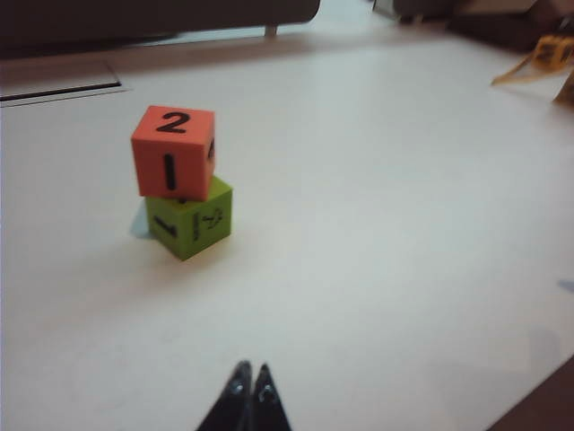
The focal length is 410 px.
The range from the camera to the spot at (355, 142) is 20.5 inches.
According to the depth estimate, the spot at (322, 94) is 24.6 inches from the camera.
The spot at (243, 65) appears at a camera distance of 26.8 inches.
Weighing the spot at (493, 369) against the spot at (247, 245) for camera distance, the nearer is the spot at (493, 369).
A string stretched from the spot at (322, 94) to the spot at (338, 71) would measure 4.3 inches.
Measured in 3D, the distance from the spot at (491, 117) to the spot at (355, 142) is 10.0 inches.
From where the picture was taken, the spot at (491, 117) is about 24.7 inches away.
